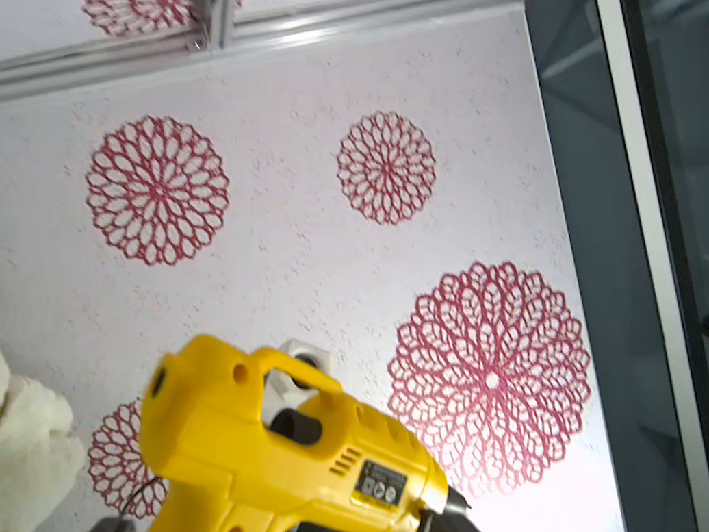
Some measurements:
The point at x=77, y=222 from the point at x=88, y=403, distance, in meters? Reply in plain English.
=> A straight line from the point at x=77, y=222 to the point at x=88, y=403 would be 0.246 meters long.
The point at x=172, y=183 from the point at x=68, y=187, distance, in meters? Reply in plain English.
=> A straight line from the point at x=172, y=183 to the point at x=68, y=187 would be 0.143 meters long.
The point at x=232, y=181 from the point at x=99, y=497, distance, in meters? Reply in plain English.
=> A straight line from the point at x=232, y=181 to the point at x=99, y=497 would be 0.479 meters long.
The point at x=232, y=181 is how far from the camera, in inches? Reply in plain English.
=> From the lens, the point at x=232, y=181 is about 27.1 inches away.
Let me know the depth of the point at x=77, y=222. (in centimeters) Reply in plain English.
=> Along the camera's viewing axis, the point at x=77, y=222 is 61.3 centimeters out.
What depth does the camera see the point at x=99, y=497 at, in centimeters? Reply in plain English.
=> In camera coordinates, the point at x=99, y=497 has a depth of 62.0 centimeters.
